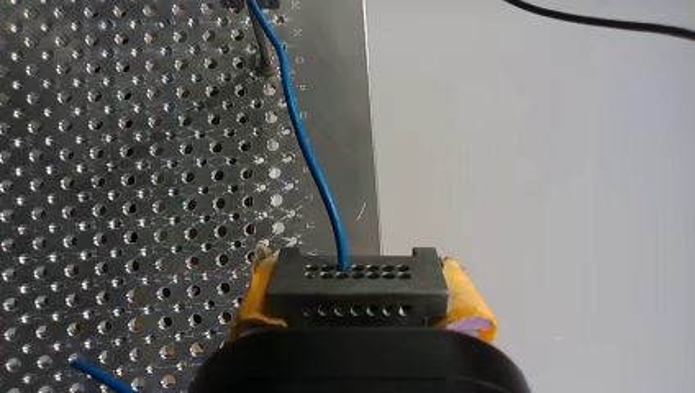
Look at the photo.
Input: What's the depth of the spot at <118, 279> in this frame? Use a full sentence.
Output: The z-distance from the camera to the spot at <118, 279> is 341 mm.
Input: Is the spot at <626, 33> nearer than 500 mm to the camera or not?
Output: yes
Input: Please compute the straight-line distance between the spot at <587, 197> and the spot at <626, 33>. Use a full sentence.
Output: The spot at <587, 197> and the spot at <626, 33> sit about 134 mm from each other.
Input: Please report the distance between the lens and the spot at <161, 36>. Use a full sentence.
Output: The spot at <161, 36> sits 351 mm from the camera.
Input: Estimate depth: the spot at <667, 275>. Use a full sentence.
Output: The picture puts the spot at <667, 275> at a depth of 382 mm.
